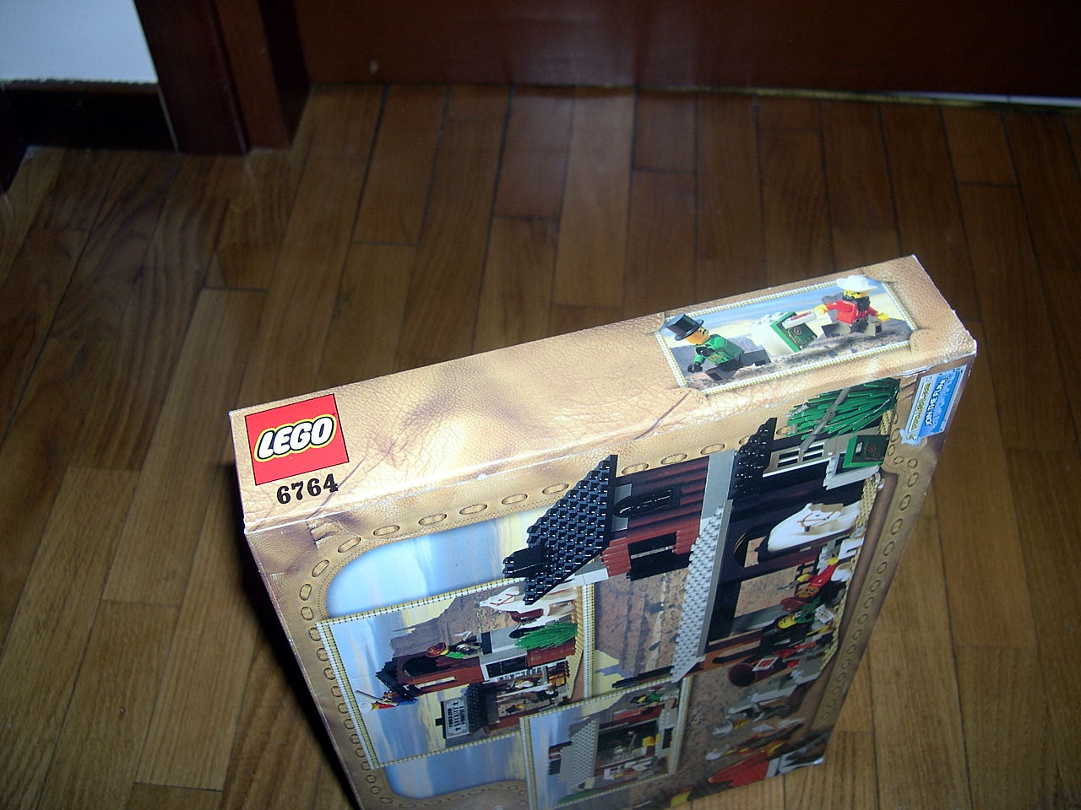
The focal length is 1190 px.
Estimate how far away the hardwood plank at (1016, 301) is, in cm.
97.1
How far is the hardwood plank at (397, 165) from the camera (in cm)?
108.2
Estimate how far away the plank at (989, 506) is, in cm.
88.0
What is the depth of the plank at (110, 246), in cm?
102.7
